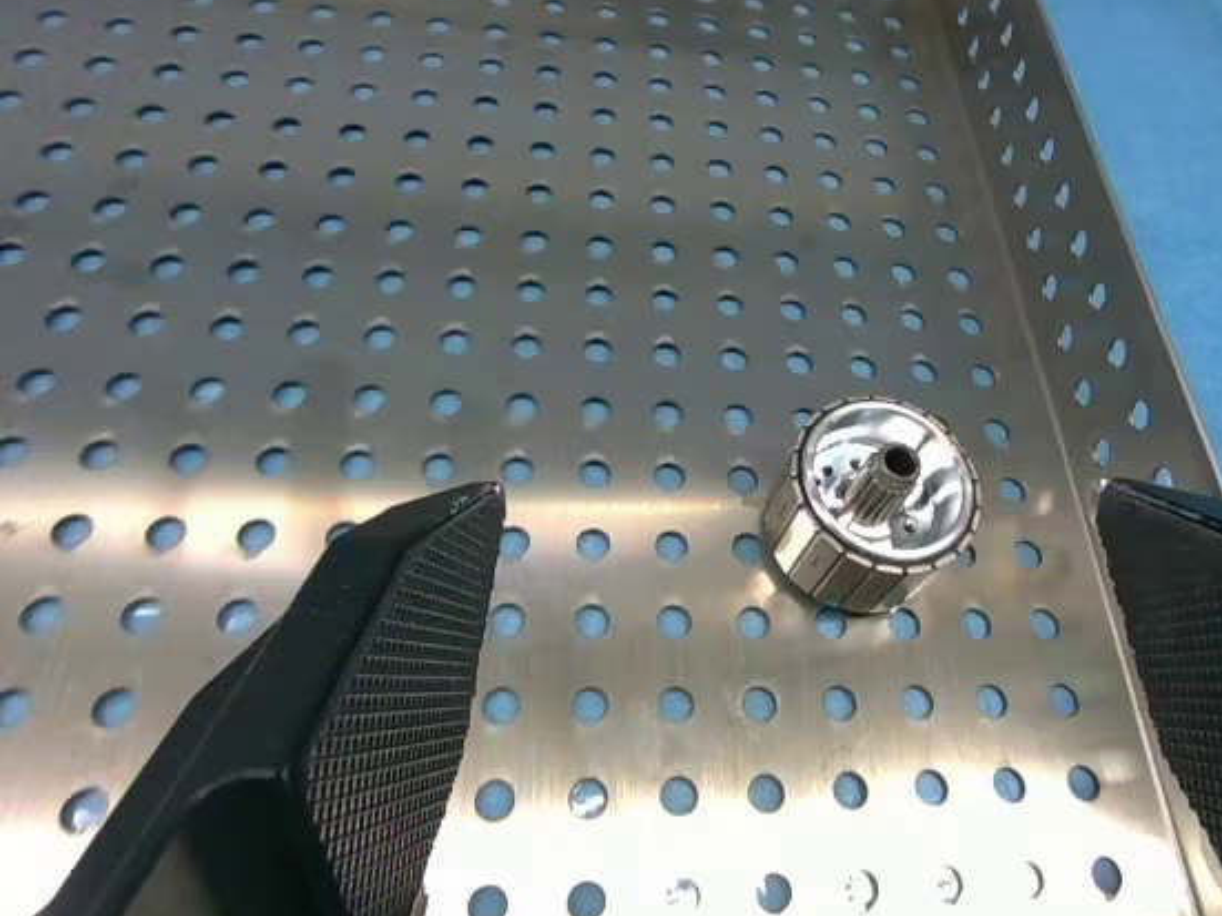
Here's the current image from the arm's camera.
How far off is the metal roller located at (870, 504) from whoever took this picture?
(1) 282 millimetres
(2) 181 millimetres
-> (2)
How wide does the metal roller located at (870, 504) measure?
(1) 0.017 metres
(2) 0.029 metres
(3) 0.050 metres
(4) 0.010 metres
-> (3)
